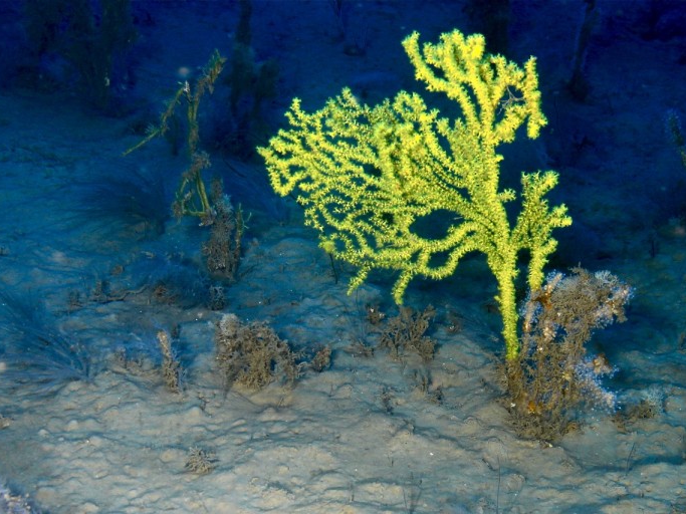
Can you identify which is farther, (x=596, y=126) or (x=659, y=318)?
(x=596, y=126)

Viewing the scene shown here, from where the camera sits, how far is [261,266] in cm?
644

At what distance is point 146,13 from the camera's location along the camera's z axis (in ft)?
43.3

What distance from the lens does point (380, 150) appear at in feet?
13.1

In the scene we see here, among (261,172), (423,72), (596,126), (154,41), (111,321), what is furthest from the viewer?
(154,41)

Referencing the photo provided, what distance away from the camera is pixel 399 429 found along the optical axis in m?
4.29

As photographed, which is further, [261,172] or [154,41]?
[154,41]

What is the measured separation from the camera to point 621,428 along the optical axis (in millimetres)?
4330

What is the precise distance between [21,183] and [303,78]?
5.78m

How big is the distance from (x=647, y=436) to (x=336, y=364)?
7.72ft

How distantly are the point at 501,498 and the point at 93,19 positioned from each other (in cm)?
1118

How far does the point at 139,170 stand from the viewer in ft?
27.2

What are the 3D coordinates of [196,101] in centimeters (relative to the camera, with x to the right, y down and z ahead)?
(-155, -164, 631)

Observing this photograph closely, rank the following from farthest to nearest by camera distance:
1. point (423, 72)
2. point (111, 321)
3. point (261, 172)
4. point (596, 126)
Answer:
1. point (596, 126)
2. point (261, 172)
3. point (111, 321)
4. point (423, 72)

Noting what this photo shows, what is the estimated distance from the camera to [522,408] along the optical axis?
432 cm

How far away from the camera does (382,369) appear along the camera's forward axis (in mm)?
4879

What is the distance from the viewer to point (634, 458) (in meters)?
4.09

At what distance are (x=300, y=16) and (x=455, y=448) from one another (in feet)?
39.6

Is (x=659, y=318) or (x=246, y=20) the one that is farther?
(x=246, y=20)

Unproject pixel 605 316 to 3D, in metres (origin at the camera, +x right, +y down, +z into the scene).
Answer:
(1.78, 0.41, 4.04)

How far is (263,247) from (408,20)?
28.9 ft

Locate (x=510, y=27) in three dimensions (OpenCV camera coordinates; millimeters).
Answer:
(3625, -4960, 12872)

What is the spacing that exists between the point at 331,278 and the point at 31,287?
2.85 meters
